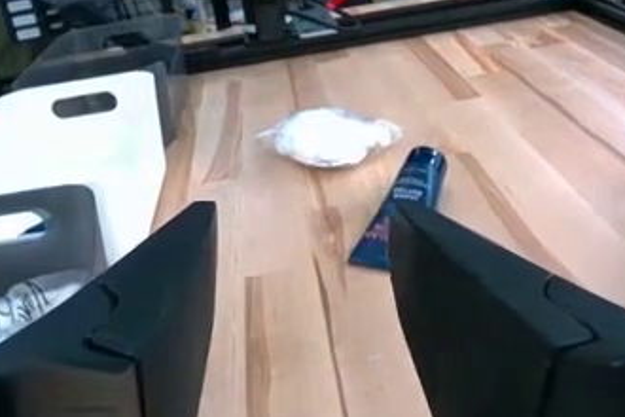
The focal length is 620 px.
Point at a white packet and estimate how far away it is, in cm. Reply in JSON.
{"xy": [328, 137], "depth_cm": 50.0}
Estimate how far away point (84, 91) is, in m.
0.531
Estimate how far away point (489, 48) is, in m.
0.671
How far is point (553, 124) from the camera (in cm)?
48.8
